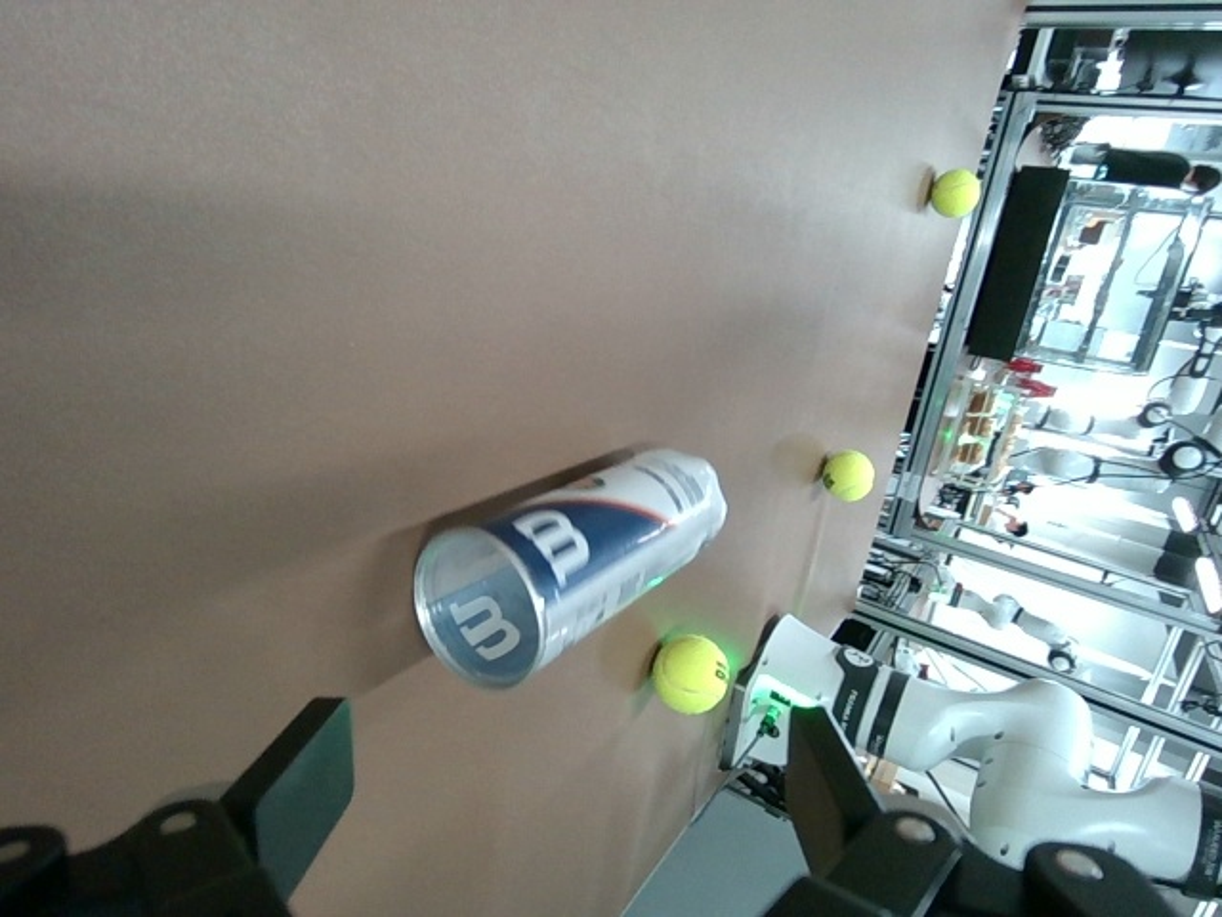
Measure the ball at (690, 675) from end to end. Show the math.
Actual span: about 6.6 cm
Edge pixels: (690, 635), (690, 713)
Span in pixels = 713 - 635 = 78 px
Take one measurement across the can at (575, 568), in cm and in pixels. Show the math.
Actual span: about 6.9 cm
Edge pixels: (546, 495), (598, 626)
Span in pixels = sqrt((598 - 546)^2 + (626 - 495)^2) = 141 px
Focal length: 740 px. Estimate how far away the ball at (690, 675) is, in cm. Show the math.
Depth = focal length * actual span / span in pixels = 740 * 6.6 / 78 = 62.6 cm
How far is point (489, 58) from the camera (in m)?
0.295
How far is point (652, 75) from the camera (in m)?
0.394
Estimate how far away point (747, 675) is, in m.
0.967
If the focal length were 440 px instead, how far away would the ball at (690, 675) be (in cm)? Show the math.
Depth = focal length * actual span / span in pixels = 440 * 6.6 / 78 = 37.2 cm
